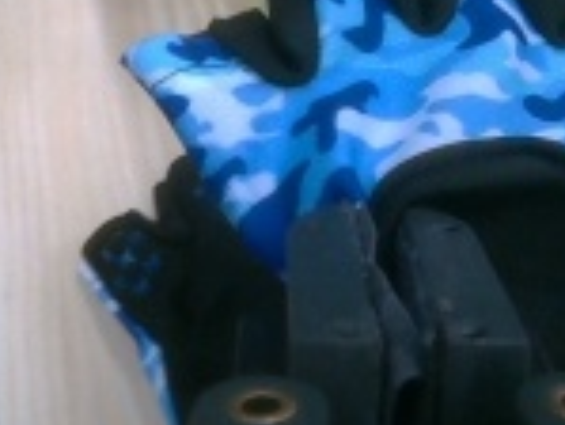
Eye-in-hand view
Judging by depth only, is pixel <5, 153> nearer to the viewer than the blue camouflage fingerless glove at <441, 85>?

no

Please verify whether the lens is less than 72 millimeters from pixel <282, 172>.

no

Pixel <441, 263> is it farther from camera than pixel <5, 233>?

no

